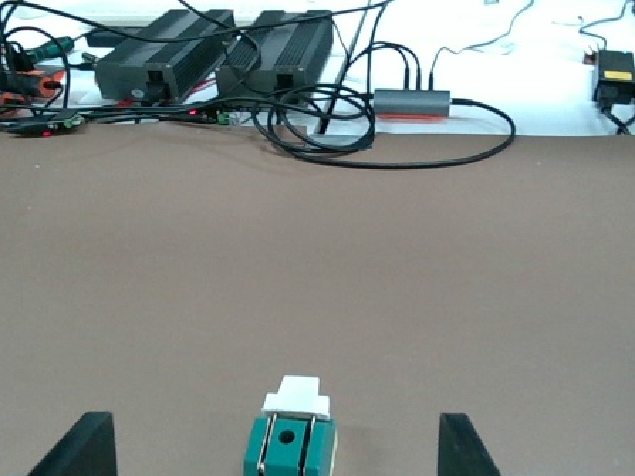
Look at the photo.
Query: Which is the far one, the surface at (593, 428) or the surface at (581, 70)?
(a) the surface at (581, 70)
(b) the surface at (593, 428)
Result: (a) the surface at (581, 70)
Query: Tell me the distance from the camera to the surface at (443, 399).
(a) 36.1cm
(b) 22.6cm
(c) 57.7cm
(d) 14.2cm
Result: (a) 36.1cm
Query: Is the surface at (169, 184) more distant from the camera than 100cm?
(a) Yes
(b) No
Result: (b) No
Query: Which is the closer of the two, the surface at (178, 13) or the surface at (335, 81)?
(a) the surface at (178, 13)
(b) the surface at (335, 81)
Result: (b) the surface at (335, 81)
